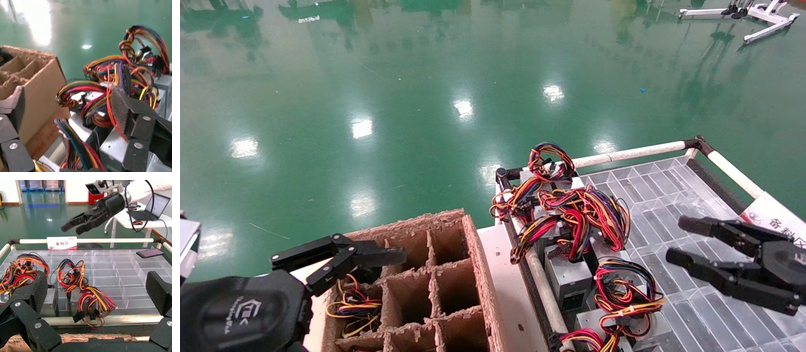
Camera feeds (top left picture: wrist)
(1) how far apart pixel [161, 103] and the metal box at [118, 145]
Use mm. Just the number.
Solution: 142
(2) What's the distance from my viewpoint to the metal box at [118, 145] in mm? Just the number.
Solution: 335
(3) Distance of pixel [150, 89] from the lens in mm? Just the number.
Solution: 315
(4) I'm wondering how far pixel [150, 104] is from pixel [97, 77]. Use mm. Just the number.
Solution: 196
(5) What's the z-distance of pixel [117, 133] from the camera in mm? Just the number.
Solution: 354
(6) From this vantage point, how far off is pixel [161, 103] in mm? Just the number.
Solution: 412
